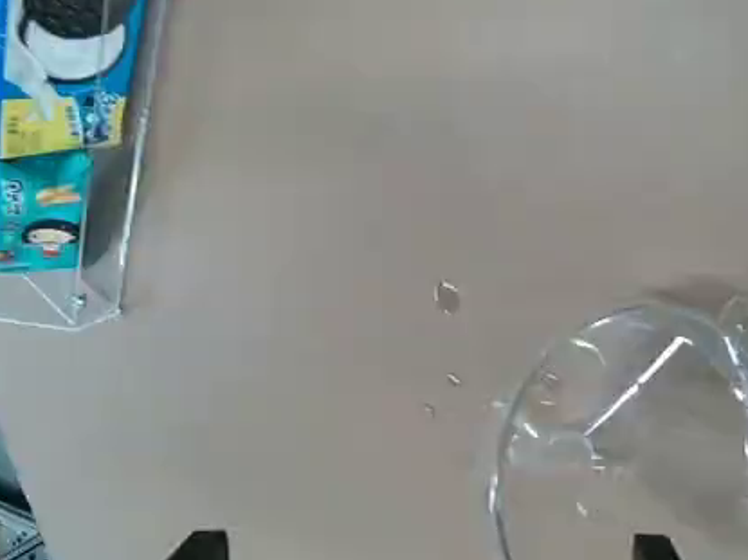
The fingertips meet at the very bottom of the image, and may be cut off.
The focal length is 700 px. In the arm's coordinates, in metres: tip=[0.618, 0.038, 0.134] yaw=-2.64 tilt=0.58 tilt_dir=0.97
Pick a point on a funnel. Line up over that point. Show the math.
Funnel: pixel (651, 479)
Spot straight below the gripper: (639, 332)
Offset right in the image ≈ 0.010 m
Offset up in the image ≈ -0.063 m
Image right, in the arm's axes = (cos(yaw), sin(yaw)) = (cos(-2.64), sin(-2.64)) = (-0.877, -0.481)
Image up, in the arm's axes = (-sin(yaw), cos(yaw)) = (0.481, -0.877)
Move = offset right × image right + offset up × image up = 0.010 × (-0.877, -0.481) + (-0.063) × (0.481, -0.877) = (-0.039, 0.050) m
Target = tip + move = (0.618, 0.038) + (-0.039, 0.050) = (0.579, 0.088) m
Distance to move = √((-0.039)² + 0.050²) = 0.063 m
Lined up before the move (within 0.02 m)? 0.063 ≥ 0.02, so no
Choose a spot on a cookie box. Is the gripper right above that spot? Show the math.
Cookie box: pixel (47, 9)
Spot straight below the gripper: (639, 332)
Offset right in the image ≈ -0.258 m
Offset up in the image ≈ 0.122 m
Image right, in the arm's axes = (cos(yaw), sin(yaw)) = (cos(-2.64), sin(-2.64)) = (-0.877, -0.481)
Image up, in the arm's axes = (-sin(yaw), cos(yaw)) = (0.481, -0.877)
Move = offset right × image right + offset up × image up = -0.258 × (-0.877, -0.481) + 0.122 × (0.481, -0.877) = (0.285, 0.017) m
Target = tip + move = (0.618, 0.038) + (0.285, 0.017) = (0.903, 0.055) m
Distance to move = √(0.285² + 0.017²) = 0.286 m
Lined up (within 0.02 m)? 0.286 ≥ 0.02, so no
